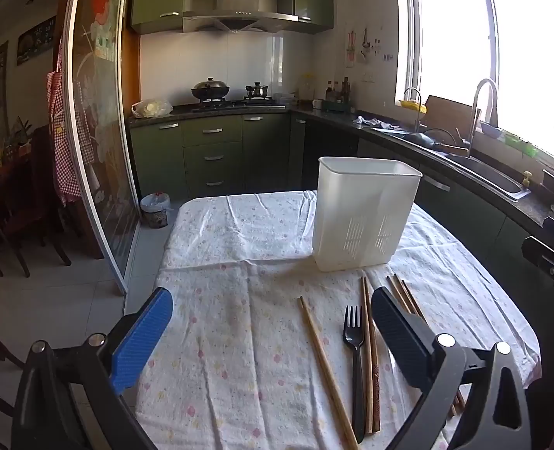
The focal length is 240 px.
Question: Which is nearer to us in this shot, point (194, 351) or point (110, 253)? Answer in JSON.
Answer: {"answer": "point (194, 351)"}

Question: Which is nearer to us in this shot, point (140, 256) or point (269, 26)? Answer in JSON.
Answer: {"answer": "point (140, 256)"}

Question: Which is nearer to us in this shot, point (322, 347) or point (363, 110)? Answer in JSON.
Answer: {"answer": "point (322, 347)"}

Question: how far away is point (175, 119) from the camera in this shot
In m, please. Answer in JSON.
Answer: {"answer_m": 1.52}

